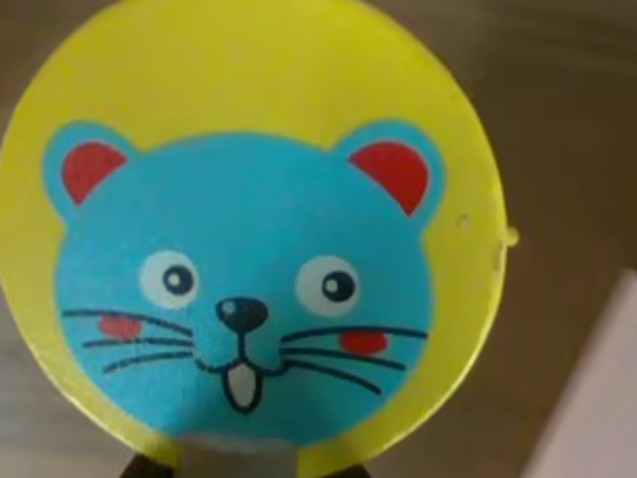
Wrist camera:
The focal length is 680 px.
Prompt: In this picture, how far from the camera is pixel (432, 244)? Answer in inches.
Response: 2.9

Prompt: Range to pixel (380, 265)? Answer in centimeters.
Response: 7.3

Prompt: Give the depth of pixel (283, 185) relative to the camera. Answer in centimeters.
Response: 7.0

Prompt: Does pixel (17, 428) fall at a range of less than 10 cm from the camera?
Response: Nope

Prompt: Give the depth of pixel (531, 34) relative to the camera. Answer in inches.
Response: 8.6

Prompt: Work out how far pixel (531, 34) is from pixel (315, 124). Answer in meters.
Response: 0.172

